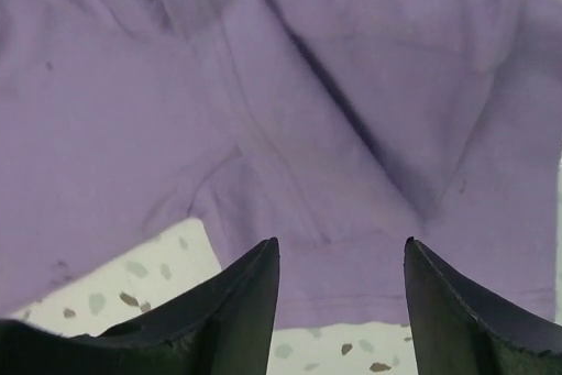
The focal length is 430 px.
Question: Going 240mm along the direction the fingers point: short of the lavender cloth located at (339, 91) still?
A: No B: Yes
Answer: A: No

